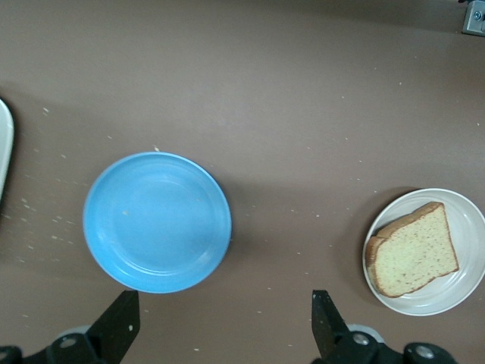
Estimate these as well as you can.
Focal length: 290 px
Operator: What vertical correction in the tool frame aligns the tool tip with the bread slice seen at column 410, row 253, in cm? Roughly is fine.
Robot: 6 down
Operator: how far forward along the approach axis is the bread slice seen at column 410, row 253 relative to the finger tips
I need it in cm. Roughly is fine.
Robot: 26
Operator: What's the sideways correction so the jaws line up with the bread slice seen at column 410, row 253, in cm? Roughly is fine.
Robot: 25 to the right
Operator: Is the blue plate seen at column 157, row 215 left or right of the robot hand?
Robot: left
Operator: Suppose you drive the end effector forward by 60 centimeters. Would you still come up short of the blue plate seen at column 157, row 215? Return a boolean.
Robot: False
